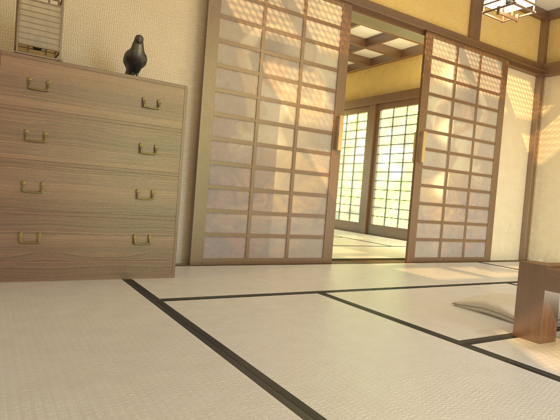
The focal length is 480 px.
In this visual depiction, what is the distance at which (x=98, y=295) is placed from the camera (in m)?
2.41

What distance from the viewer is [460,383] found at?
1593mm

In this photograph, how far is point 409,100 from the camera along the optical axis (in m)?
7.65

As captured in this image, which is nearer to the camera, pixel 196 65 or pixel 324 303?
pixel 324 303

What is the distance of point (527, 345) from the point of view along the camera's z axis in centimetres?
211

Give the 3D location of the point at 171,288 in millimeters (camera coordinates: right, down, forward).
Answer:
(-603, 438, 2706)

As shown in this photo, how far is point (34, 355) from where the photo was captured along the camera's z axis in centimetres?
154

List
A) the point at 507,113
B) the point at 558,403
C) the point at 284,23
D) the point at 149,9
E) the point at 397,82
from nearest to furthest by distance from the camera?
1. the point at 558,403
2. the point at 149,9
3. the point at 284,23
4. the point at 507,113
5. the point at 397,82

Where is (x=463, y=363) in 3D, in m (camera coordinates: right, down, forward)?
(0.68, 0.57, 1.80)

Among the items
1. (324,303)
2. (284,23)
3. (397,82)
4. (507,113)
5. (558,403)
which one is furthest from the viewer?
(397,82)

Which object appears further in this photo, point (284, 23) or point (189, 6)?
point (284, 23)

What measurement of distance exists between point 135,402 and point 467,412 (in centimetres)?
91

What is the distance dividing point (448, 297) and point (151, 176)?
2.00m

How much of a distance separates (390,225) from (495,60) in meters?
3.28

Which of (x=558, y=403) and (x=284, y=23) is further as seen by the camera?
(x=284, y=23)

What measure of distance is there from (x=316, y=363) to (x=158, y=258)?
157 cm

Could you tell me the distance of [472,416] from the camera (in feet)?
4.40

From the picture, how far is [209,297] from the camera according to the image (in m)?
2.56

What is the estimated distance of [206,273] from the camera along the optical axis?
129 inches

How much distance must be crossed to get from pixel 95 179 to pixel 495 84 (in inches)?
174

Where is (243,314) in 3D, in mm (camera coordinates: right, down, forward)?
(-172, 487, 2254)

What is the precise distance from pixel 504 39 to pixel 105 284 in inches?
199

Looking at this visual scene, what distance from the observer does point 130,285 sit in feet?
8.88
